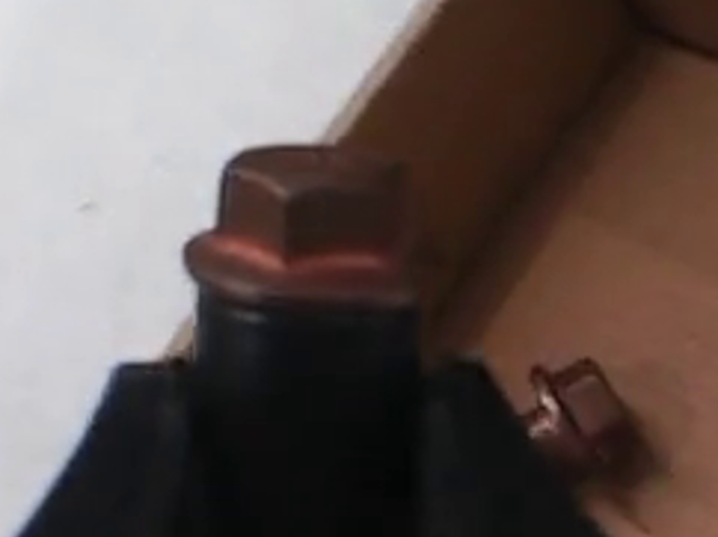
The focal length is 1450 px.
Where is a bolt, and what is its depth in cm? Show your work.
Position in the image: (580, 425)
Edges: (565, 365), (591, 475)
Apparent span = sqrt((591 - 565)^2 + (475 - 365)^2) = 113 px
Actual span: about 1.7 cm
Distance from the camera = focal length * actual span / apparent span = 1450 * 1.7 / 113 = 21.8 cm
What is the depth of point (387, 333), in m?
0.104
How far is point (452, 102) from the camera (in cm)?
23.0
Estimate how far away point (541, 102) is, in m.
0.243
